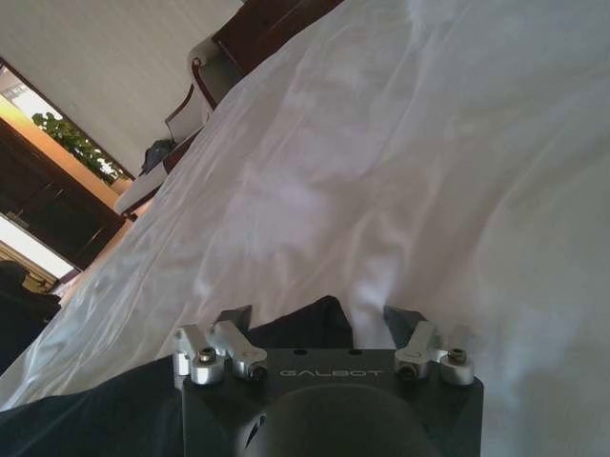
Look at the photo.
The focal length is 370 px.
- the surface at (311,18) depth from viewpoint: 2.60 metres.
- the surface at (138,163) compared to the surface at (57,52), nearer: The surface at (57,52).
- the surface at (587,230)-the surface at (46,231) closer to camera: The surface at (587,230).
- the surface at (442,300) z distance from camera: 0.19 metres.
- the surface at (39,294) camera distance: 3.18 metres.
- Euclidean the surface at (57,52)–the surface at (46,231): 1.95 metres.
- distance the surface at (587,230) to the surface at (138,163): 4.63 metres.
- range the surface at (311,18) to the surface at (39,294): 3.15 metres.
